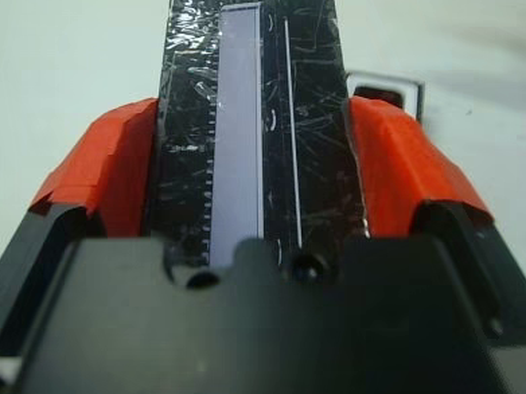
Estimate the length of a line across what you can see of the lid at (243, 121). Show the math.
True size ≈ 5.3 cm
Endpoints: (157, 120), (342, 124)
Size in the image = √((342 − 157)² + (124 − 120)²) = 185 px
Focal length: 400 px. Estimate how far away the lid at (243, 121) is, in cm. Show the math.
Depth = focal length × true size / size in the image = 400 × 5.3 / 185 = 11.5 cm
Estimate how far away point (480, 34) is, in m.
0.322
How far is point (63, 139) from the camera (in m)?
0.255
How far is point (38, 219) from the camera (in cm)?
7.5
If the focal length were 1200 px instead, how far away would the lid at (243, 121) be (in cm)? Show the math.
Depth = focal length × true size / size in the image = 1200 × 5.3 / 185 = 34.4 cm
